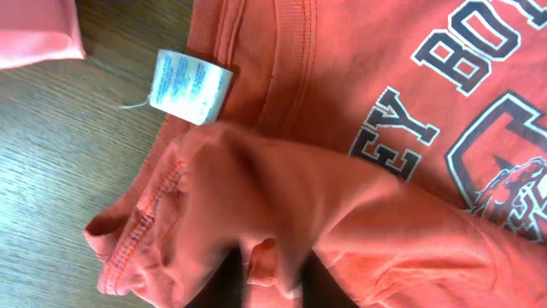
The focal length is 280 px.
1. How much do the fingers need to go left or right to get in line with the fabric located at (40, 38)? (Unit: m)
Estimate: 0.094 m to the left.
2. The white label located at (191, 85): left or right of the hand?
That's left.
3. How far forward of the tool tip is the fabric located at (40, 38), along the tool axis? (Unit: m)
The fabric located at (40, 38): 0.050 m.
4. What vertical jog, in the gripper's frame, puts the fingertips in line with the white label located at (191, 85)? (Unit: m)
The up/down move of the end effector in its own frame that lines it up with the white label located at (191, 85) is 0.041 m up.
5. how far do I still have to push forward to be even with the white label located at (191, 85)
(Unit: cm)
The white label located at (191, 85) is 7.3 cm ahead.
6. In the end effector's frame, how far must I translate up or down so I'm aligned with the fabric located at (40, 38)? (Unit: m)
The gripper's vertical error to the fabric located at (40, 38), expressed in its own frame, is 0.066 m up.
